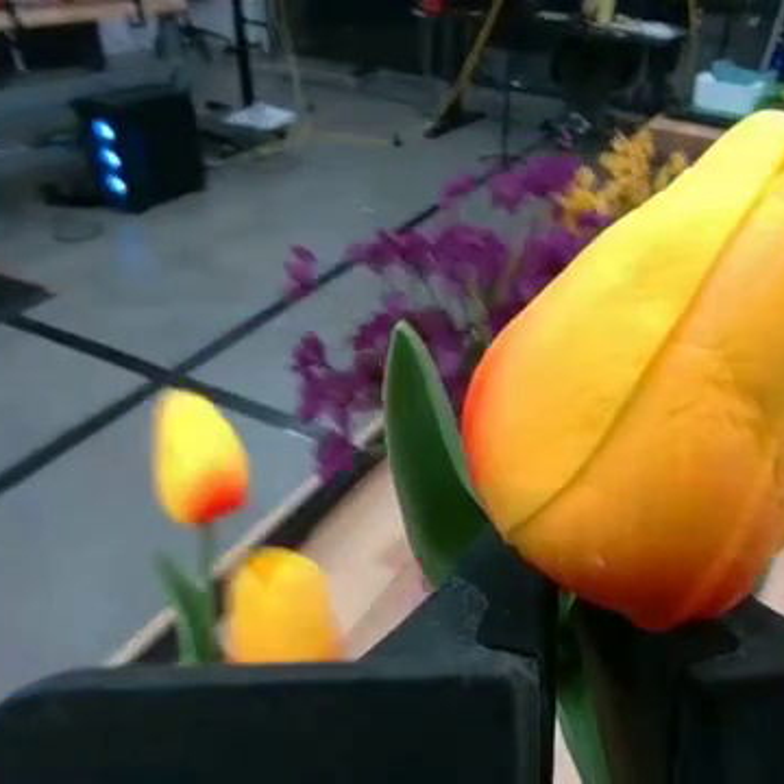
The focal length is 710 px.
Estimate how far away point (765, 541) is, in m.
0.071
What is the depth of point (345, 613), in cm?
57.3
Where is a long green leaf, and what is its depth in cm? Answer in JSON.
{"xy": [194, 617], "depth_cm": 26.3}
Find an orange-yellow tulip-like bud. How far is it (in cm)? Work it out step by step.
Position in the image: (199, 449)
Endpoints: (200, 397), (200, 525)
Size in pixels = 525 - 397 = 128 px
Actual size ≈ 4.6 cm
Depth = focal length × actual size / size in pixels = 710 × 4.6 / 128 = 25.5 cm
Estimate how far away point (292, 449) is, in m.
1.996
